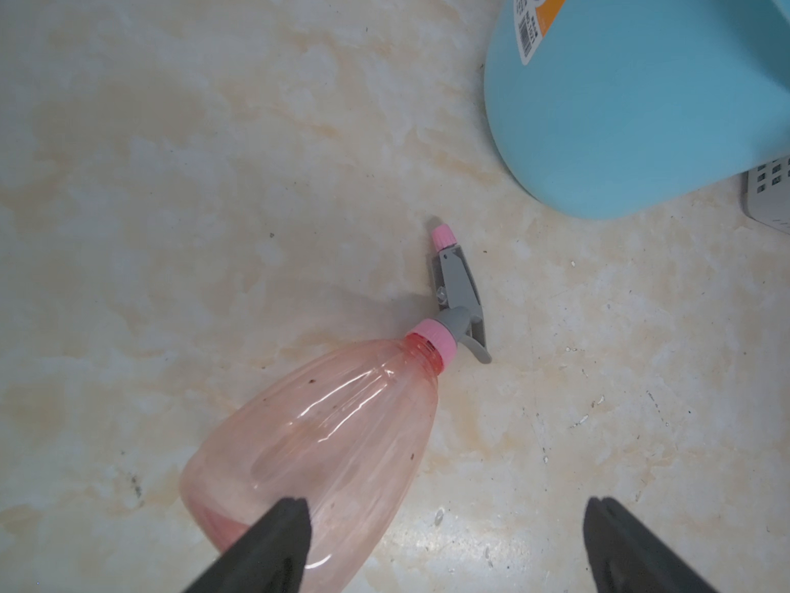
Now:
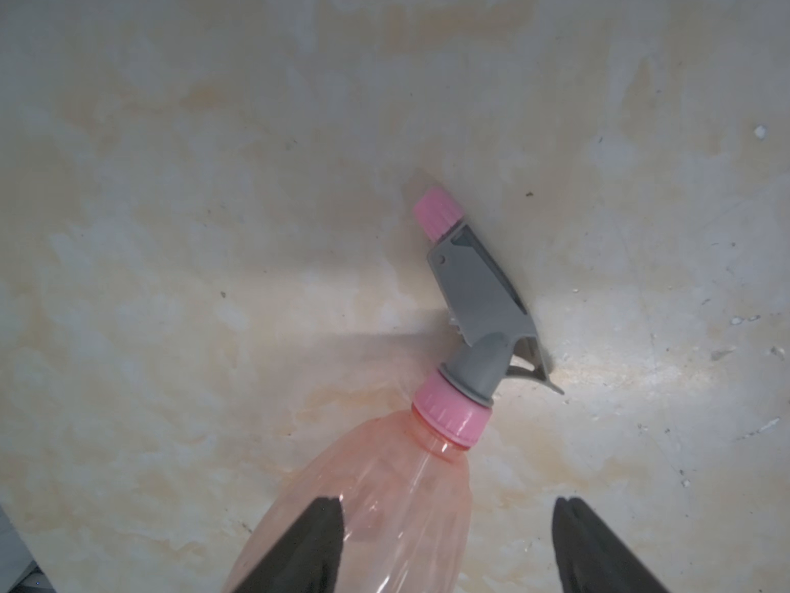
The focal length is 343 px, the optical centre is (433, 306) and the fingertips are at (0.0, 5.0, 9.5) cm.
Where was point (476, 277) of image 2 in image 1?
[459, 273]
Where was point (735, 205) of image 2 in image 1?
[566, 290]
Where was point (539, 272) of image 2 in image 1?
[484, 292]
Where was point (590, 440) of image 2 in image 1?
[495, 414]
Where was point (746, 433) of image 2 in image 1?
[574, 424]
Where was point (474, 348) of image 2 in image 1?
[453, 310]
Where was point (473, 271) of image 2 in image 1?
[458, 270]
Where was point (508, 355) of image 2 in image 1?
[468, 325]
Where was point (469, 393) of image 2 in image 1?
[450, 331]
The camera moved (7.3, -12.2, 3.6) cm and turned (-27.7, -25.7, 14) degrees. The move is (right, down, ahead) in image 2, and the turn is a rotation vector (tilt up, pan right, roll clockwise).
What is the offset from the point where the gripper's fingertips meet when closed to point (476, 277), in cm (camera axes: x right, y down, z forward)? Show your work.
Match in image 1: (459, 273)
Lens distortion: small
With the camera's turn undone = (459, 273) rotated by (27.7, 25.7, -14) degrees = (620, 25)
Shift in y = 25 − 277 = -252 px
Pixels from centre = 25 − 306 = -281 px
Depth = (focal length × move down − pixels from centre × move ahead) / shift = (343 × (-12.2) − (-281) × 3.6) / (-252) = (-4184.6 − (-1011.6)) / (-252) = -3173 / (-252) = 12.6 cm
Right of the camera = (x − centre x) × depth / focal length = (476 − 433) × 12.6 / 343 = 1.6 cm
Down from the camera = (y − centre y) × depth / focal length = (277 − 306) × 12.6 / 343 = -1.1 cm
From the fingertips = (right, down, depth) − fingertips = (1.6, -1.1, 12.6) − (0.0, 5.0, 9.5) = (1.6, -6.1, 3.1) cm
Between the fingers? no
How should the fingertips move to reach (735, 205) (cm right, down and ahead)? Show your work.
Match in image 1: (566, 290)
Lens distortion: small
With the camera's turn undone = (566, 290) rotated by (27.7, 25.7, -14) degrees = (827, -33)
Shift in y = -33 − 205 = -238 px
Pixels from centre = -33 − 306 = -339 px
Depth = (focal length × move down − pixels from centre × move ahead) / shift = (343 × (-12.2) − (-339) × 3.6) / (-238) = (-4184.6 − (-1220.4)) / (-238) = -2964.2 / (-238) = 12.5 cm
Right of the camera ≈ 11.0 cm
Down from the camera ≈ -3.5 cm
From the fingertips = (right, down, depth) − fingertips = (11.0, -3.5, 12.5) − (0.0, 5.0, 9.5) = (11.0, -8.5, 3.0) cm
Between the fingers? no
